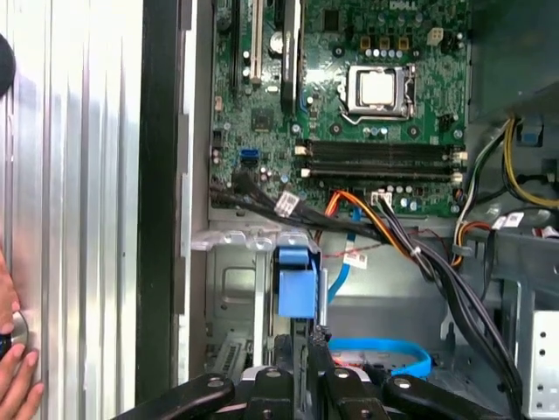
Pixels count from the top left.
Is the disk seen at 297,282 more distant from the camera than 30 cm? No.
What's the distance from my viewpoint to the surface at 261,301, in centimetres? 19.9 cm.
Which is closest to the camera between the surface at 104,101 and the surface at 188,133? The surface at 188,133.
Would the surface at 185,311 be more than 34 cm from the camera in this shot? No.
